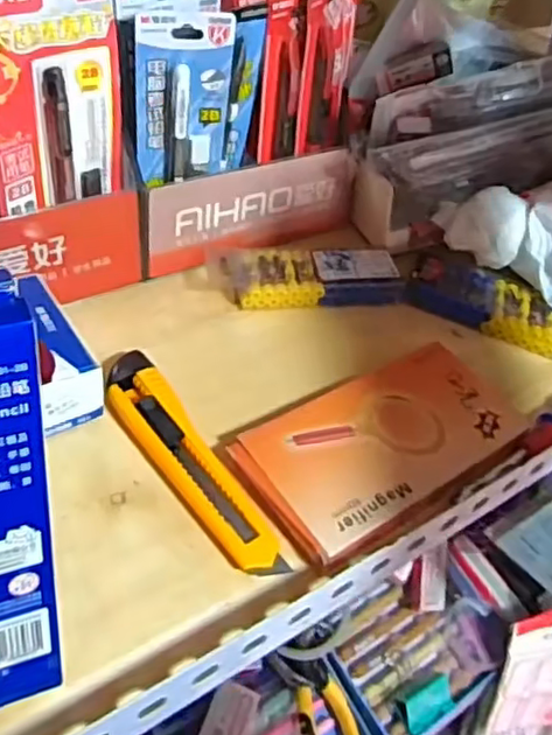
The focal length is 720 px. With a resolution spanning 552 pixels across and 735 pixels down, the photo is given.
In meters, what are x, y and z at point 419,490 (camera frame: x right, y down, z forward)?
(0.079, 0.066, 0.409)

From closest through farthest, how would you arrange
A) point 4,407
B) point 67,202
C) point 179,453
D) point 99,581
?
point 4,407, point 99,581, point 179,453, point 67,202

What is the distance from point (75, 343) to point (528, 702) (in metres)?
0.592

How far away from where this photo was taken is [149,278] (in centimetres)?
51.6

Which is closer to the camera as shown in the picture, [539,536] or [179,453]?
[179,453]

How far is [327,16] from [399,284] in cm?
19.8

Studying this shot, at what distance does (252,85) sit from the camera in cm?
47.6

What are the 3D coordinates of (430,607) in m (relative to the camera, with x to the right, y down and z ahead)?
(0.150, 0.229, 0.743)

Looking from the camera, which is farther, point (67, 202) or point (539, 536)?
point (539, 536)

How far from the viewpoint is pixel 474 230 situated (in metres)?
0.528

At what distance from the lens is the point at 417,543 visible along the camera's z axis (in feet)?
1.285

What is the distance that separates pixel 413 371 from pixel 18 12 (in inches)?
12.26

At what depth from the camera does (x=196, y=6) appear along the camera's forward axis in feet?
1.377

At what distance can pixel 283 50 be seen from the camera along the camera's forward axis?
462 millimetres

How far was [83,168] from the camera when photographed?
445 millimetres

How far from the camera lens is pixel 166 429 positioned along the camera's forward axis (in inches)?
16.36

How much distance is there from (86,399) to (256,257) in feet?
0.589

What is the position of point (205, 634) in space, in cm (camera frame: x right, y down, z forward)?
(-3.2, 12.1, 35.7)

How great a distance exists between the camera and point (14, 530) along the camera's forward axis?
27.3 cm

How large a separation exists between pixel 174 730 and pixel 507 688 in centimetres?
31.0

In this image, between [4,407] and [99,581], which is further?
[99,581]

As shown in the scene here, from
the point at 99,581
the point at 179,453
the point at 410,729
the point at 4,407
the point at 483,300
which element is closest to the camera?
the point at 4,407

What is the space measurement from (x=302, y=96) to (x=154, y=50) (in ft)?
0.404
